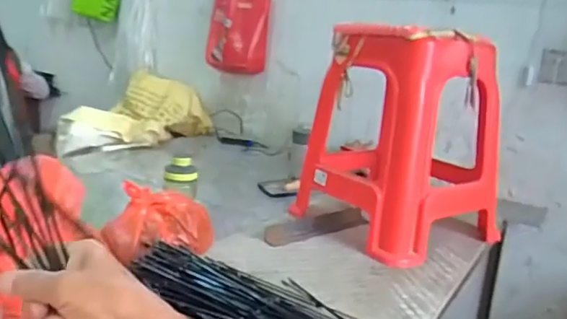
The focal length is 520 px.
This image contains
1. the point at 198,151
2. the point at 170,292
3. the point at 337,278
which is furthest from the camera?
the point at 198,151

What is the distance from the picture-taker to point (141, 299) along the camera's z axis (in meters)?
0.34

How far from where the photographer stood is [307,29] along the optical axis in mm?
2245

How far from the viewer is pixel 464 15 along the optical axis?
185.0 centimetres

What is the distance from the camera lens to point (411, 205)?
3.828 feet

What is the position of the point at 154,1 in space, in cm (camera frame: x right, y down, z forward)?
(-67.3, -82.3, 268.0)

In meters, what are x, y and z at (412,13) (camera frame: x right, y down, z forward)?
(0.501, -0.565, 1.995)

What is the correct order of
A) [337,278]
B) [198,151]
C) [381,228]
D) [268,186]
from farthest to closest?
[198,151] > [268,186] > [381,228] > [337,278]

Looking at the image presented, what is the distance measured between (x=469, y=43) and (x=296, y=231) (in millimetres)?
622

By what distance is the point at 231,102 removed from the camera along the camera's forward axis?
2.37 metres

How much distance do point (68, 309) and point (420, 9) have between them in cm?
188.6

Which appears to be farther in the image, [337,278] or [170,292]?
[337,278]

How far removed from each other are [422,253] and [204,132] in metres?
1.45

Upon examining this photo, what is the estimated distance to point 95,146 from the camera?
203.5cm

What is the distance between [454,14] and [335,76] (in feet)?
2.56

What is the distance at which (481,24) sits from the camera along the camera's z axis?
6.100 ft

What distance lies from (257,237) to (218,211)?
0.21 meters

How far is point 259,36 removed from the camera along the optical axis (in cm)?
222.6

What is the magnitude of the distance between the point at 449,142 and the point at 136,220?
133.7 centimetres

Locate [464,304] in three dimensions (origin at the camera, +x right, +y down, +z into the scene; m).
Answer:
(0.653, 0.520, 1.854)

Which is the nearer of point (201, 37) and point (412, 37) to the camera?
point (412, 37)

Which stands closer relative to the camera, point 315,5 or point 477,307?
point 477,307

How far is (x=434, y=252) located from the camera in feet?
4.03
